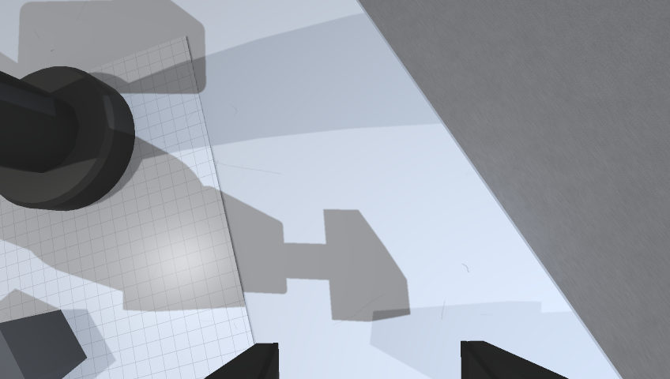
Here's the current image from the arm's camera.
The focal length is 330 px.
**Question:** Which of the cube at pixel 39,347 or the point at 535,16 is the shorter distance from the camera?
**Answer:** The cube at pixel 39,347.

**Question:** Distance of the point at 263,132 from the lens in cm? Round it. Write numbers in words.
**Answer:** Twenty centimetres.

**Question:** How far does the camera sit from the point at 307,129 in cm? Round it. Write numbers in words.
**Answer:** Twenty centimetres.

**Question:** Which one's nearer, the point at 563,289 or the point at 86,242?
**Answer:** The point at 86,242.

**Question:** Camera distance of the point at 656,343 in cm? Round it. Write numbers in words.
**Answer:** Eighty-two centimetres.

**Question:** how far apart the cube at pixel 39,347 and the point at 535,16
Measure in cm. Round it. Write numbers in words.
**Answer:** One hundred twenty-six centimetres.

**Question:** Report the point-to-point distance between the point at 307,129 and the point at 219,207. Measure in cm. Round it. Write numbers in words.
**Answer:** Seven centimetres.

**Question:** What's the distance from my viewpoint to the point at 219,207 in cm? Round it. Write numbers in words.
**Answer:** Twenty centimetres.

